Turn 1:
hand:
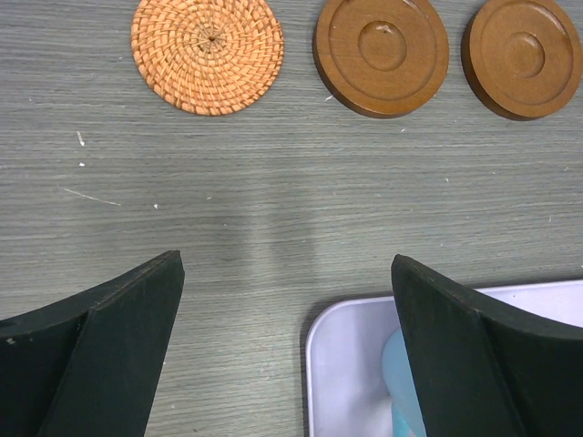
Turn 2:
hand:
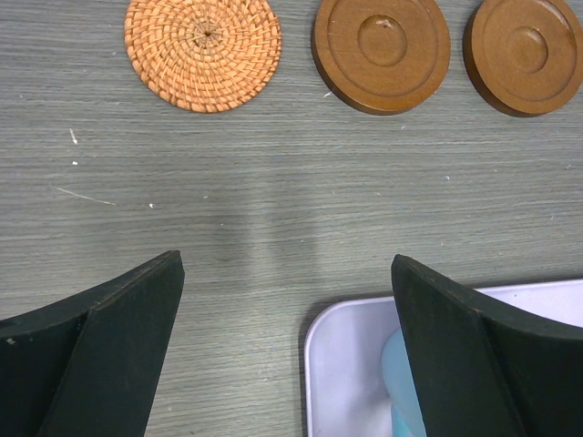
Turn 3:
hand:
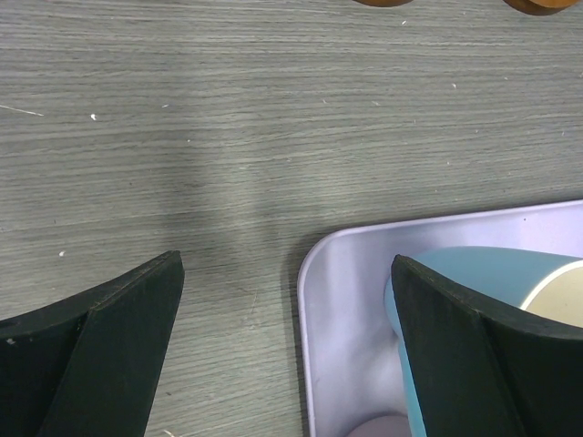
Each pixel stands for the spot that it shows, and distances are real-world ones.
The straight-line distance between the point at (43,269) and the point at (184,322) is 0.076m.
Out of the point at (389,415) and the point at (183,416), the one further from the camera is the point at (389,415).
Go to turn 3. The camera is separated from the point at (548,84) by 0.261m.
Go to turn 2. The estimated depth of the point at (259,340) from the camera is 0.249m.
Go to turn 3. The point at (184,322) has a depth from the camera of 0.200m.
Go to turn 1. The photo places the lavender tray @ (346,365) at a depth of 0.260m.
